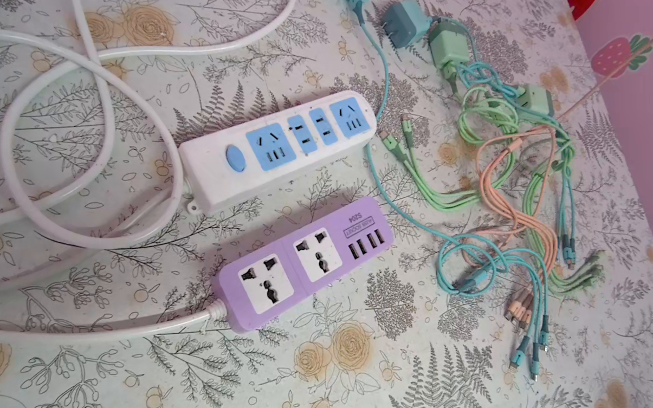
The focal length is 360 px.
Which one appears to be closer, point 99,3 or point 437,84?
point 99,3

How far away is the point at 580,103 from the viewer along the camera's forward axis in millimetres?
618

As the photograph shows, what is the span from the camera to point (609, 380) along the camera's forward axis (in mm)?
451

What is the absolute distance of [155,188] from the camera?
0.288 meters

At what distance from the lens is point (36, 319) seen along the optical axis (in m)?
0.227

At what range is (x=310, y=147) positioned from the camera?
0.329 m

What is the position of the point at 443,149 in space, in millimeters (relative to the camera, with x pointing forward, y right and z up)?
(447, 140, 59)

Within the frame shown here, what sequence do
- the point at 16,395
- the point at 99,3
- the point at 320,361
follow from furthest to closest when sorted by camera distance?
the point at 99,3 → the point at 320,361 → the point at 16,395

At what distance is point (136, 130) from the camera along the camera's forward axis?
0.296 m

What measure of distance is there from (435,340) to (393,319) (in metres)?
0.053

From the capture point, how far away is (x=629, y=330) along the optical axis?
1.646 feet

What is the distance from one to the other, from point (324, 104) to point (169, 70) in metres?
0.138

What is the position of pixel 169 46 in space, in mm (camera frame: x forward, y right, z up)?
(332, -138, 127)

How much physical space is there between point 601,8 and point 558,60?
0.663 ft

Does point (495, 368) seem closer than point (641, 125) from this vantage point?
Yes

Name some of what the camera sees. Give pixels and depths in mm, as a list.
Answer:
- purple power strip [304,263]: 288 mm

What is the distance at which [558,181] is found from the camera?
1.757 ft
